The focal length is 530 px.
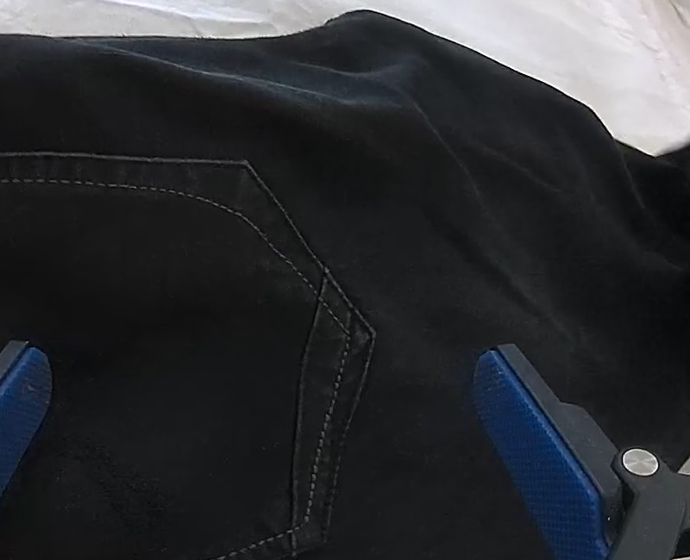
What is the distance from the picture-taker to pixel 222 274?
15.2 cm

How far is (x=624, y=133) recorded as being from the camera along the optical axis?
17.91 inches

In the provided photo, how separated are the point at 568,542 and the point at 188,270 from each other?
0.386 feet

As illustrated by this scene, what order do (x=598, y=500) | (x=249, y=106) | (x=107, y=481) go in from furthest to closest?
(x=249, y=106) → (x=107, y=481) → (x=598, y=500)

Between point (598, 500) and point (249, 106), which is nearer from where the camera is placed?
point (598, 500)

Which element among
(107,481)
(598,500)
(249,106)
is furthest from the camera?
(249,106)

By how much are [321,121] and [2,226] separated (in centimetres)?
11.0

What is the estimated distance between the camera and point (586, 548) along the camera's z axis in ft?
0.22

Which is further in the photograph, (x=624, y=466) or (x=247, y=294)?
(x=247, y=294)

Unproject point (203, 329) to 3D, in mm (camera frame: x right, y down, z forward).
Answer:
(-40, 15, 149)

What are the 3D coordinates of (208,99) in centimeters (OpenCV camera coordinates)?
(-4.3, -5.7, 16.0)

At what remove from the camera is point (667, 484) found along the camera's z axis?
0.07 meters

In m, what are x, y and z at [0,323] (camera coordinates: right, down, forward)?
(-0.088, 0.014, 0.119)

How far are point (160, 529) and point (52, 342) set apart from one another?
5.8cm

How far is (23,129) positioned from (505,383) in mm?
140

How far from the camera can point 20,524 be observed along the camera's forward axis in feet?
0.35

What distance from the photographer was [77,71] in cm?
13.7

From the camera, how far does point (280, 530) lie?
5.57 inches

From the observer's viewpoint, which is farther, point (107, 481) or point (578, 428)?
point (107, 481)

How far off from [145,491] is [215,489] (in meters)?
0.02

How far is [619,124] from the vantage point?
45.9cm

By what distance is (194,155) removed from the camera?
155mm

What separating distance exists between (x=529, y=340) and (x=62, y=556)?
0.19 m
